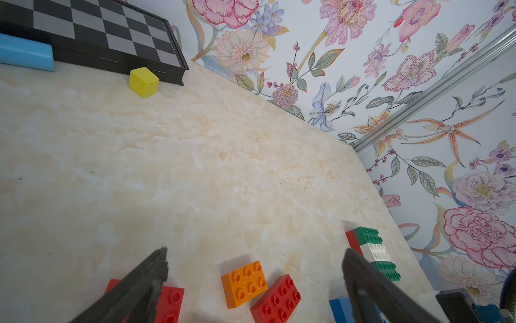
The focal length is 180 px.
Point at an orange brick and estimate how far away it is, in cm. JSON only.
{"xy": [244, 283], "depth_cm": 21.0}
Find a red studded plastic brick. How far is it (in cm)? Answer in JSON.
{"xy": [273, 310], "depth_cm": 21.1}
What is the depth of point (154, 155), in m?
0.256
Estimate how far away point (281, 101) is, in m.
0.617
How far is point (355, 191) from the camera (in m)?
0.564
